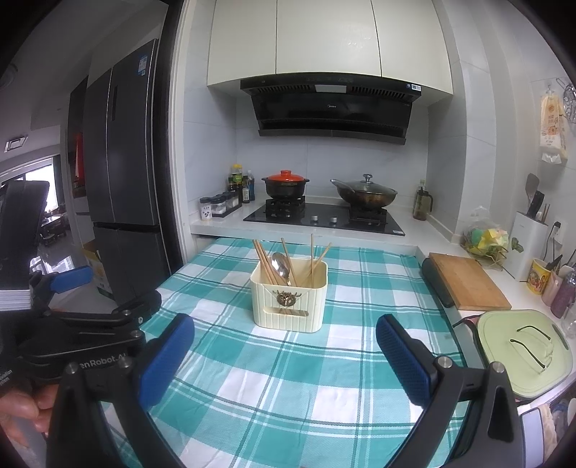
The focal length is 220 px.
Input: quick one: does the wooden cutting board at (464, 284) move right or left to get to the wok?
1: right
2: left
Output: 2
Input: State whether the wooden cutting board at (464, 284) lies to the right or left of the red-lidded pot at (286, 185) as seen in the image.
1: left
2: right
Output: 2
Input: Which side of the dark fridge at (122, 173) is the red-lidded pot at (286, 185) on in the image, left or right?
1: left
2: right
Output: 2
Input: Tell me whether the wok has to head closer to the camera or farther from the camera to reach the wooden cutting board at (464, 284).
1: closer
2: farther
Output: 1
